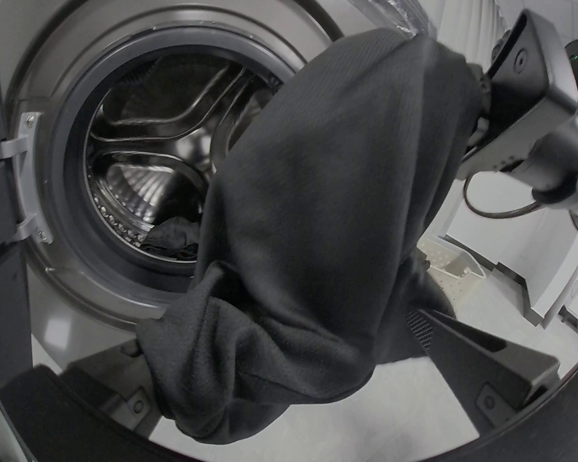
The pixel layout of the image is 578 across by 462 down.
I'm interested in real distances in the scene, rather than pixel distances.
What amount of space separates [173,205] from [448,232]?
254.7 centimetres

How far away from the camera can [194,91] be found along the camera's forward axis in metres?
0.346

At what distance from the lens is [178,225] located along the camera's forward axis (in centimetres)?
38.1

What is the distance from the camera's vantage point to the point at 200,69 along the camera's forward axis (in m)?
0.332

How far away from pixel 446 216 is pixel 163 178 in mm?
2273

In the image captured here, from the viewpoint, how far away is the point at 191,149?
402 millimetres

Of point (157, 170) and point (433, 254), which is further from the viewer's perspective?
point (433, 254)

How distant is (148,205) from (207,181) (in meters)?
0.166

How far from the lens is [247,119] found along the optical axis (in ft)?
1.434

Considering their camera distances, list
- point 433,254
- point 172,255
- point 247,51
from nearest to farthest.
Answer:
point 247,51 < point 172,255 < point 433,254

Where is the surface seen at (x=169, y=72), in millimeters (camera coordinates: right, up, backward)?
(-261, 320, -302)

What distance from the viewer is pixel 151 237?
338 millimetres

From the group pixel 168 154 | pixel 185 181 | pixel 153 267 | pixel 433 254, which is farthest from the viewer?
pixel 433 254

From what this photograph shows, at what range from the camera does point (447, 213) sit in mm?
1632

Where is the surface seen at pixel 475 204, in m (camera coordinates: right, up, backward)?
(2.024, 0.243, -1.591)

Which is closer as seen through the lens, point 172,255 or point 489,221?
point 172,255

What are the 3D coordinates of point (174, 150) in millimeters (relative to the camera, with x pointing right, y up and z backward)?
(-259, 173, -388)

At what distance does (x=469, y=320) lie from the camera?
77.8 centimetres

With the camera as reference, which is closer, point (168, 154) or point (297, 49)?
point (297, 49)

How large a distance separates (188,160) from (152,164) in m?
0.087

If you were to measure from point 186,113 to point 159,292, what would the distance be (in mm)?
354

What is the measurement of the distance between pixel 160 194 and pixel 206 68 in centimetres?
31.9

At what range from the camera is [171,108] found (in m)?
0.341
